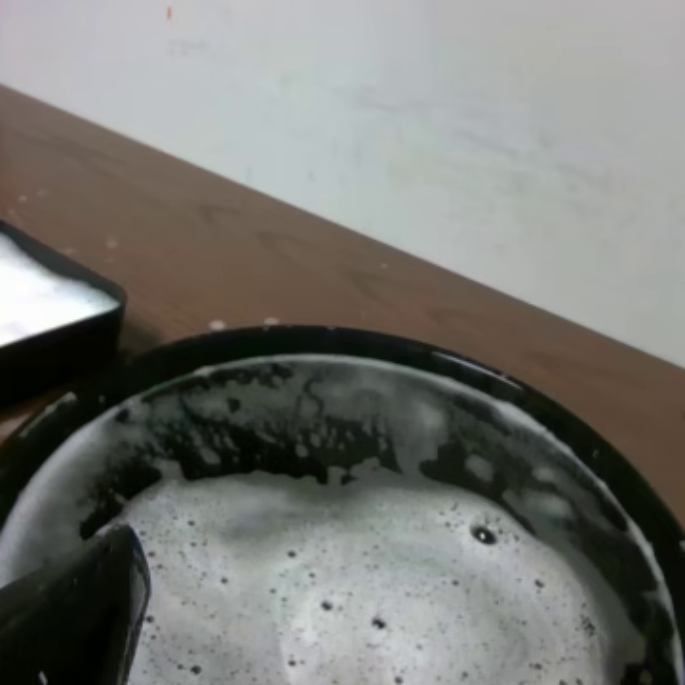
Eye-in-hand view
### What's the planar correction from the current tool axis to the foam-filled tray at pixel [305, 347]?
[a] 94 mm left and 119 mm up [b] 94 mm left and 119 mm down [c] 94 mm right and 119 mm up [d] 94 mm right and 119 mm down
b

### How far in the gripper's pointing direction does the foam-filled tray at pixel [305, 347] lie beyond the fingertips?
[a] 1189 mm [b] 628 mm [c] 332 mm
c

